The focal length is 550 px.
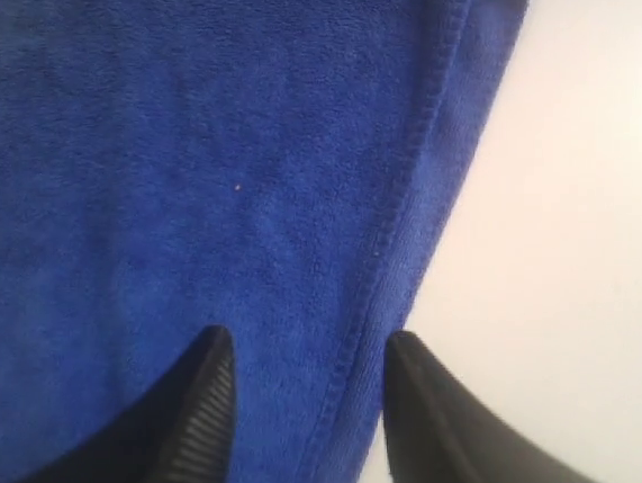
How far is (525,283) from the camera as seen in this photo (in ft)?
0.647

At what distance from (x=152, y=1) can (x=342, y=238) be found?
0.120 metres

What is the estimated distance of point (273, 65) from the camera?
208mm

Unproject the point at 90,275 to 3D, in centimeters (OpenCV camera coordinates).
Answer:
(-8.6, 1.2, 20.5)

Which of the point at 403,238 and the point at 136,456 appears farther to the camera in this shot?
the point at 403,238

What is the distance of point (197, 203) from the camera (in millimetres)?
204

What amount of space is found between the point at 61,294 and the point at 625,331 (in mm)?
200

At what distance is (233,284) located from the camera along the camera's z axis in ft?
0.658

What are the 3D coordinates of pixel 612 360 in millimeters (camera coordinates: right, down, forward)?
(98, 40, 193)

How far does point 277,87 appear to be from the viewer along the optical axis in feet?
0.680

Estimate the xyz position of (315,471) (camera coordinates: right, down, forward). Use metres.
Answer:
(-0.002, 0.078, 0.192)

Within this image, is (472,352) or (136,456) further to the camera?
(472,352)

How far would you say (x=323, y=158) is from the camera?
20.3cm

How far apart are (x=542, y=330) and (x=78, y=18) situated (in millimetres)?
210

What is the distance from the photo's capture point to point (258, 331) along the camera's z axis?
0.649 feet

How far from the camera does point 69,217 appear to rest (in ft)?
0.683

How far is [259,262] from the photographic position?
7.90 inches

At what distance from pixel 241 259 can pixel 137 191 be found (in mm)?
47

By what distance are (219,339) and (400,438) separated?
1.50 inches

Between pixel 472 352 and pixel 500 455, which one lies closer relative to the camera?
pixel 500 455

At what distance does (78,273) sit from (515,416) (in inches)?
6.45
